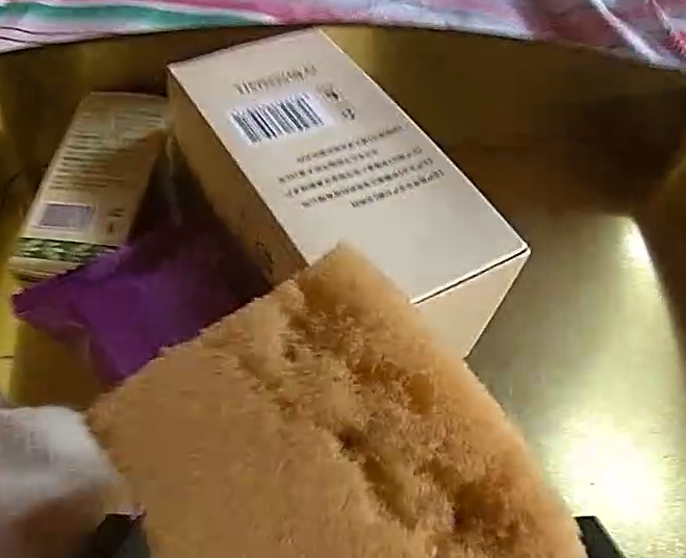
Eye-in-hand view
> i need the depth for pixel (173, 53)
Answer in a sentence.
Along the camera's viewing axis, pixel (173, 53) is 0.184 metres out.
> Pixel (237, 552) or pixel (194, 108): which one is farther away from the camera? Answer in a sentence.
Between pixel (194, 108) and pixel (237, 552), the one that lies farther from the camera is pixel (194, 108).
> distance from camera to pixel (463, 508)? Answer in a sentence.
In this image, the depth of pixel (463, 508) is roughly 0.078 metres.
